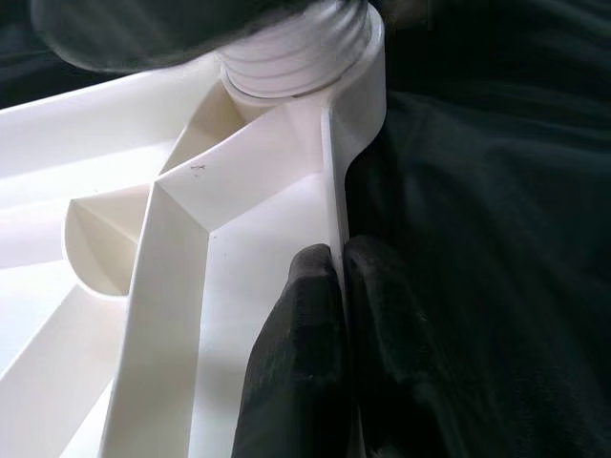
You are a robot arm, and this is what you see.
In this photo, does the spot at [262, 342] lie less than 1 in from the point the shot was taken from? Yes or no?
No.
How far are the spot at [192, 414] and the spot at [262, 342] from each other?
2.4 in.
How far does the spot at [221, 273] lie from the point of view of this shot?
5.5 in.
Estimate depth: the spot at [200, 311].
5.2 in.
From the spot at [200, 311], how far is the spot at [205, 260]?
0.8 in.
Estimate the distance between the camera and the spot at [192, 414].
4.5 in.
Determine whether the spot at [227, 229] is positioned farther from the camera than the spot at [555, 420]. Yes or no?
Yes.
